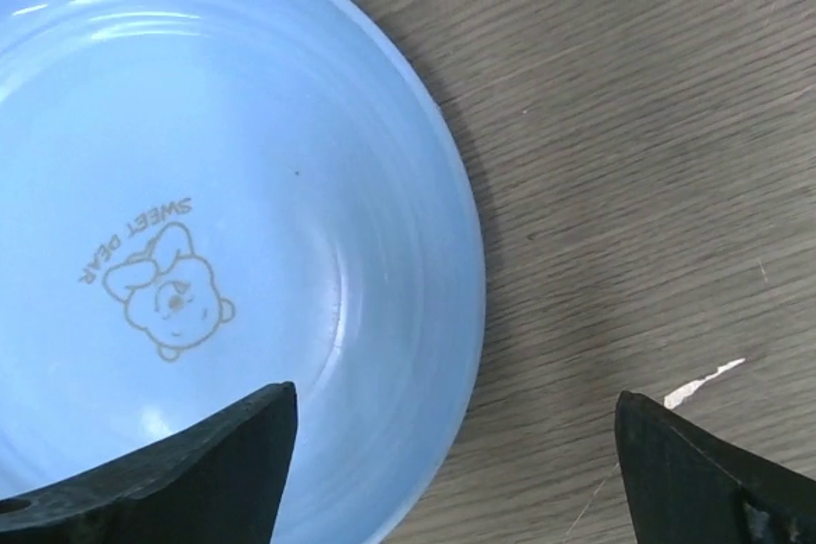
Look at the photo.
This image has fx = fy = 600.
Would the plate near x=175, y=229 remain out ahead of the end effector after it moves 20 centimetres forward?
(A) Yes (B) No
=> (B) No
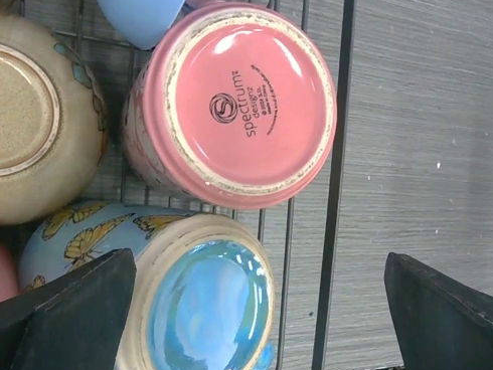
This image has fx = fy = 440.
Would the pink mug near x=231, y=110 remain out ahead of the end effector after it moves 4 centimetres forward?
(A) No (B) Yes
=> (B) Yes
